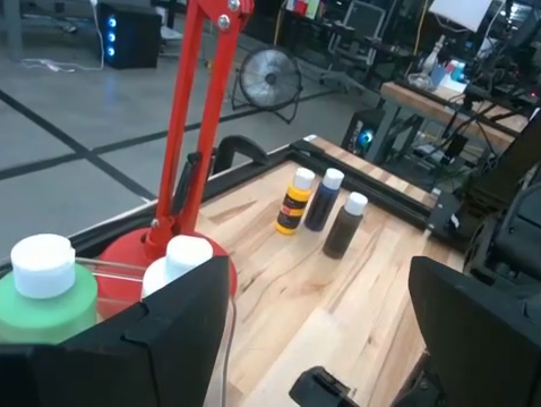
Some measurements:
Question: Do we move right or left to line up with the green bottle seen at (x=44, y=294)?
Answer: Should be left.

Question: In which direction and by how much should the end effector translate sideways to align with the white cap seen at (x=44, y=253) in inches?
Answer: 5in to the left, more or less.

Question: remaining end effector advance to the white cap seen at (x=44, y=253) in inches?
Answer: Close to 3in.

Question: Where is the green bottle seen at (x=44, y=294) vertically relative to where my hand is pointing, in the wrist camera image in inches?
Answer: 2in down.

Question: With 1in more along my pointing direction, would I still be short of the green bottle seen at (x=44, y=294)? Reply YES or NO.
Answer: YES

